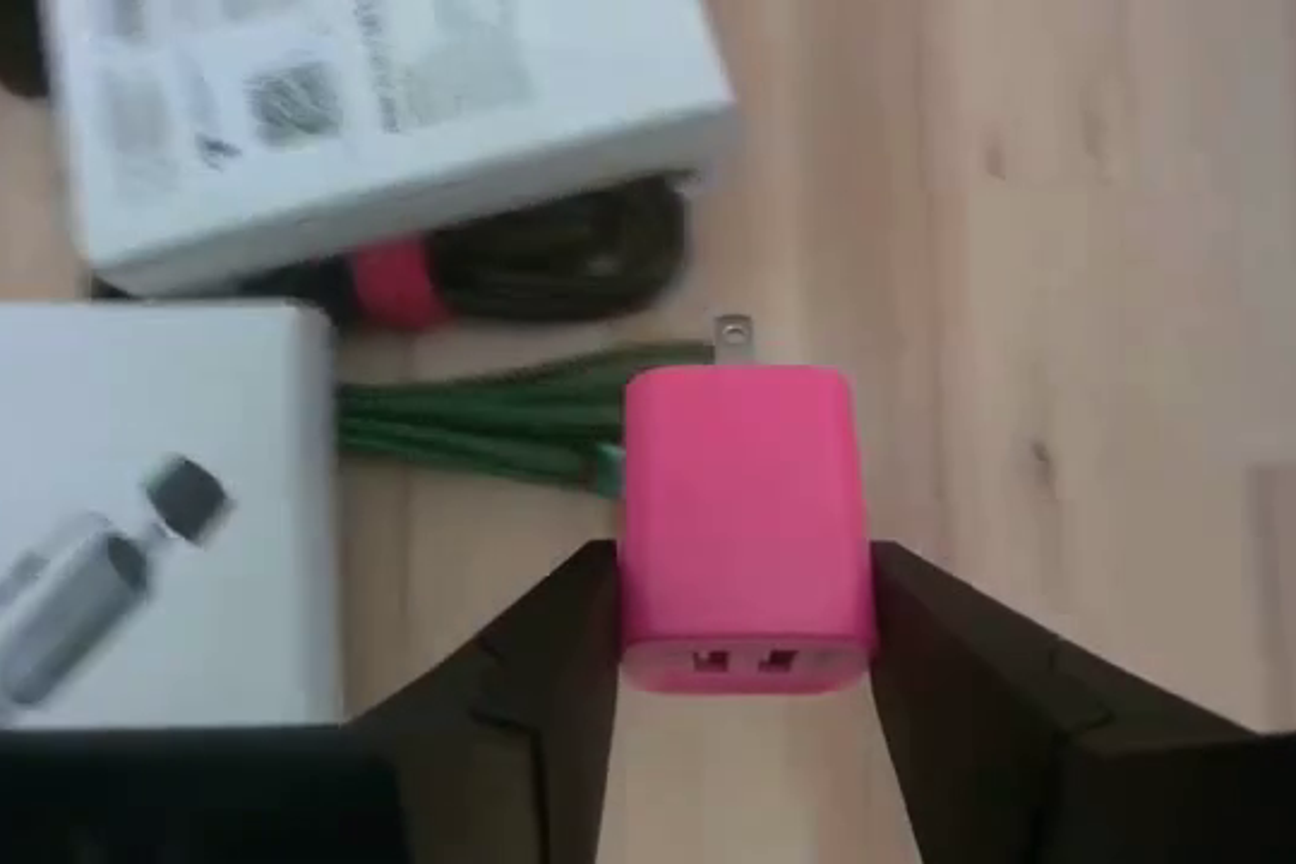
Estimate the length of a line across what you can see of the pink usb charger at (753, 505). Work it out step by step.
Real span ≈ 3.0 cm
Opposite edges: (626, 509), (863, 502)
Apparent span = √((863 − 626)² + (509 − 502)²) = 237 px
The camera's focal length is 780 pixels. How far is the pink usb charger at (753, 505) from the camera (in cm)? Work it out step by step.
Distance from the camera = focal length × real span ÷ apparent span = 780 × 3.0 ÷ 237 = 9.9 cm
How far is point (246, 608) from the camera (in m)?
0.135
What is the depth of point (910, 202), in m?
0.187
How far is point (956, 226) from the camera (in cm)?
18.7
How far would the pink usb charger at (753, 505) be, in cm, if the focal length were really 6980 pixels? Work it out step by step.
Distance from the camera = focal length × real span ÷ apparent span = 6980 × 3.0 ÷ 237 = 88.4 cm
